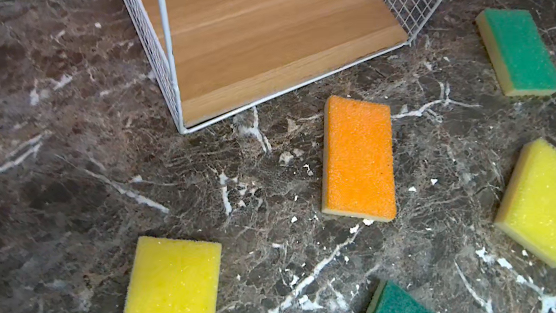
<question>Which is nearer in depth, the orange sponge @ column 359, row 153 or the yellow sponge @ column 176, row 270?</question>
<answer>yellow sponge</answer>
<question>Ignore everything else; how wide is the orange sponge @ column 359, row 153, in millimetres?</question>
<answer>72</answer>
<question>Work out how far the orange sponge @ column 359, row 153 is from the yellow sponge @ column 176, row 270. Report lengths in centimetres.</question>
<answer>20.0</answer>
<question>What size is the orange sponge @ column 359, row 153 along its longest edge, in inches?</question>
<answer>4.6</answer>
